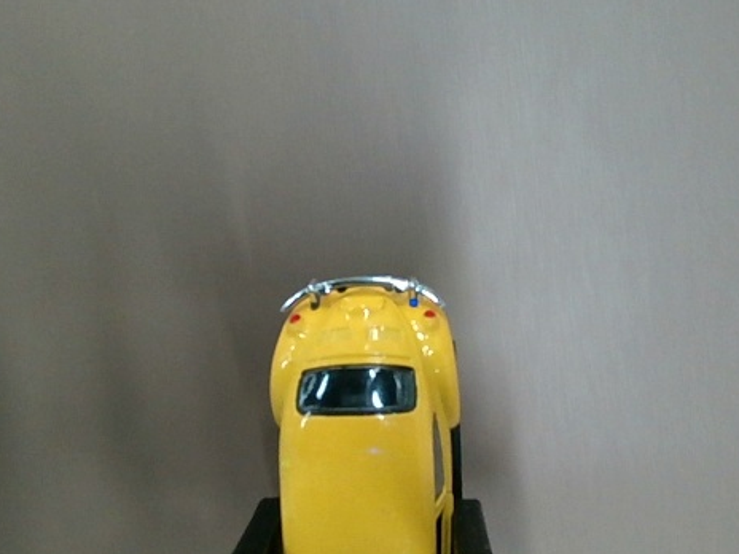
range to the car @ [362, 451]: 125 mm
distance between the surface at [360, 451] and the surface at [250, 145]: 97 mm
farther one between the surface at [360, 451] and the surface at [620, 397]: the surface at [620, 397]
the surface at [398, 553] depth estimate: 126 mm
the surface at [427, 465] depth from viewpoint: 127 mm
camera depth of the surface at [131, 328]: 187 mm
